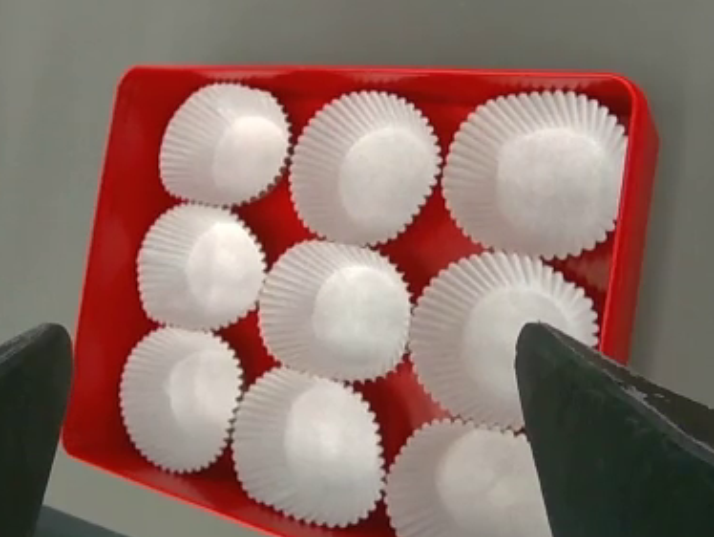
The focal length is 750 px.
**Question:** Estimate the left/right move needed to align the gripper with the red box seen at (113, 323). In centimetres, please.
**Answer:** left: 9.9

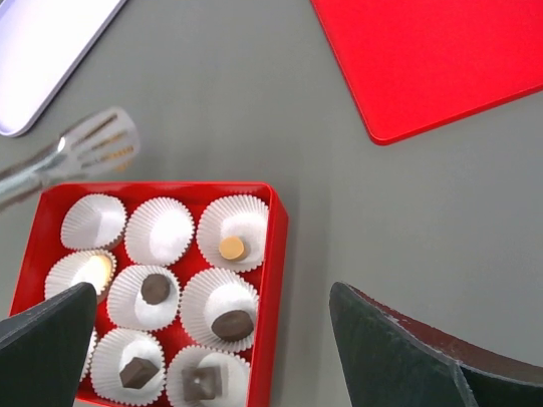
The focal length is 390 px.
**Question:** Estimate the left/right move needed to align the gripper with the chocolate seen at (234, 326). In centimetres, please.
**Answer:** right: 1.5

